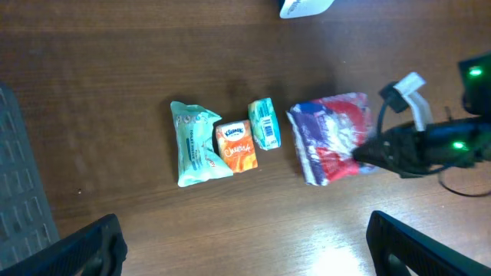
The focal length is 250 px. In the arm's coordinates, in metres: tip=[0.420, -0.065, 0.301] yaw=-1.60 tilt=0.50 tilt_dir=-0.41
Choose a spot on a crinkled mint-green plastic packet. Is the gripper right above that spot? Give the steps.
Crinkled mint-green plastic packet: at (203, 167)
Spot straight below the gripper: (208, 162)
Error right in the picture ≈ -0.006 m
Error up in the picture ≈ -0.007 m
Picture right, in the arm's axes = (cos(yaw), sin(yaw)) = (cos(-1.60), sin(-1.60)) = (-0.029, -1.000)
Picture up, in the arm's axes = (-sin(yaw), cos(yaw)) = (1.000, -0.029)
Move = error right · picture right + error up · picture up = -0.006 · (-0.029, -1.000) + (-0.007) · (1.000, -0.029) = (-0.007, 0.006) m
Goal = tip + move = (0.420, -0.065) + (-0.007, 0.006) = (0.413, -0.059) m
Distance to move = √((-0.007)² + 0.006²) = 0.009 m
Lined up (within 0.02 m)? 0.009 < 0.02, so yes
